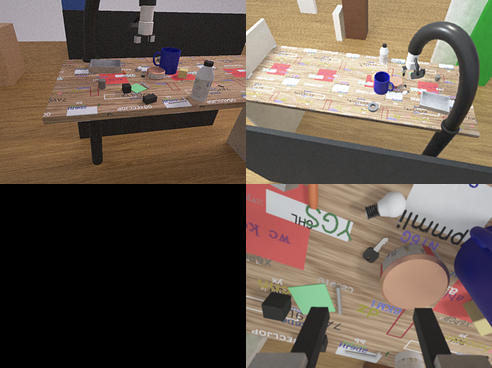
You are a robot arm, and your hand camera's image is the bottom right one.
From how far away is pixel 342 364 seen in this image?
2.137 meters

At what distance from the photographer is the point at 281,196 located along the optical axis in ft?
0.596

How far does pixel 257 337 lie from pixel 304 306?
130.4 centimetres

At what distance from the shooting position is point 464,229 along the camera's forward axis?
19.2 cm

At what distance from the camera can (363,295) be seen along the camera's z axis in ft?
0.844

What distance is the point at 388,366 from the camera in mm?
1951

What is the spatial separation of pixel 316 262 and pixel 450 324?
0.810ft

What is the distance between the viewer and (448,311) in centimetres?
26.8

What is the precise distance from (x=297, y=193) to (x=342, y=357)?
216.9 cm

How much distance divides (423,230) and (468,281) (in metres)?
0.077

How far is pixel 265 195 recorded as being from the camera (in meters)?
0.182

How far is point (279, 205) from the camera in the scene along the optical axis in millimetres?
187

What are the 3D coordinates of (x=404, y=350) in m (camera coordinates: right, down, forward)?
(0.073, 0.157, 0.340)

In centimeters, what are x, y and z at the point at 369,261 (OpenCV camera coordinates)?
(0.0, -1.9, 21.8)

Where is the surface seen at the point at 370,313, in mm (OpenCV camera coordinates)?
(2, 63, 279)

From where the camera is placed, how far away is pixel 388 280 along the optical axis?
7.71 inches
